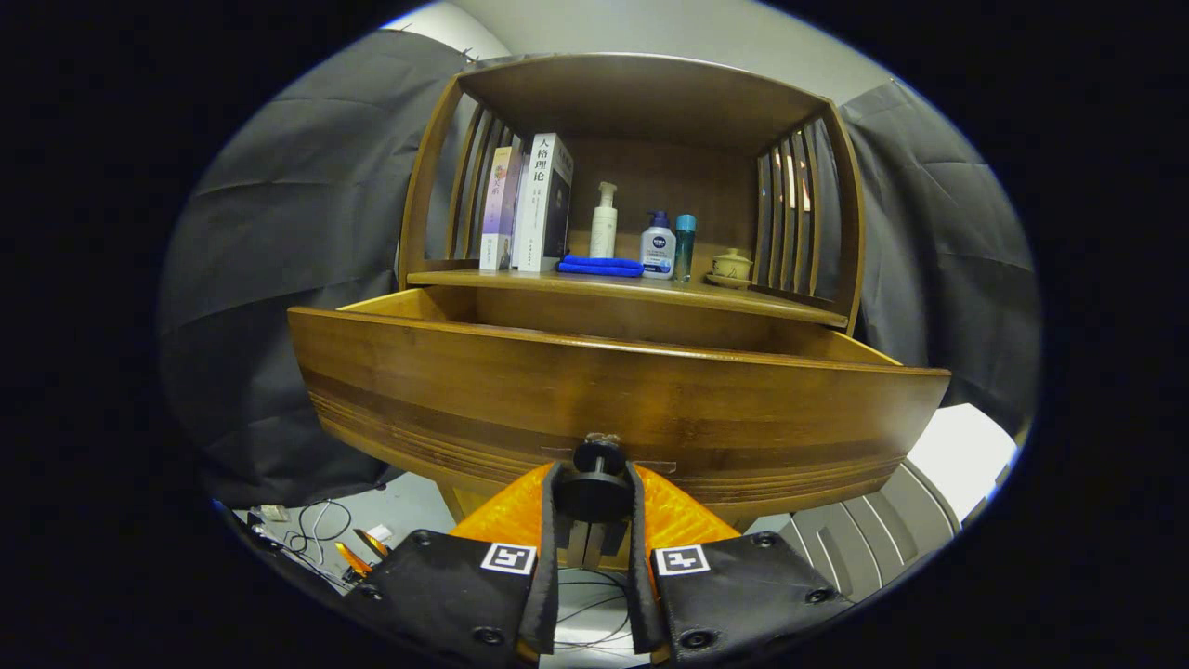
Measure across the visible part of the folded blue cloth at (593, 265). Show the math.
True size: about 13.9 cm
Opposite edges: (557, 263), (645, 269)
Size in the image = sqrt((645 - 557)^2 + (269 - 263)^2) = 88 px
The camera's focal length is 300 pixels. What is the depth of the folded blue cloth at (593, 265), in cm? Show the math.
Depth = focal length * true size / size in the image = 300 * 13.9 / 88 = 47.4 cm
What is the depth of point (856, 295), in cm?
25.4
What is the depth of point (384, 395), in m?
0.156
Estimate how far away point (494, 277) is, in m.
0.306
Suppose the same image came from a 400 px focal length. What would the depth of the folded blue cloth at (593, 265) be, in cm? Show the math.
Depth = focal length * true size / size in the image = 400 * 13.9 / 88 = 63.2 cm
